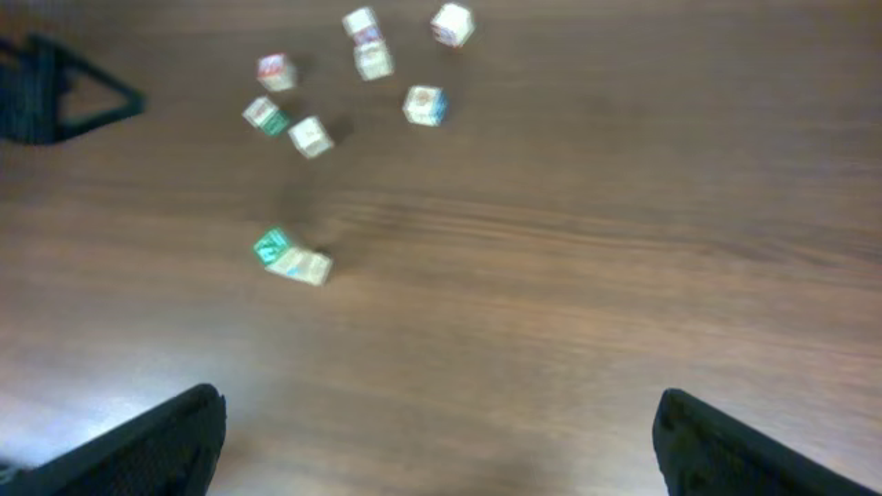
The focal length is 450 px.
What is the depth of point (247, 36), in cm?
62.8
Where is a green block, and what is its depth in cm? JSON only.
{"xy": [270, 247], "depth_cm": 43.4}
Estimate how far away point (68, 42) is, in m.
0.714
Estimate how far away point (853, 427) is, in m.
0.354
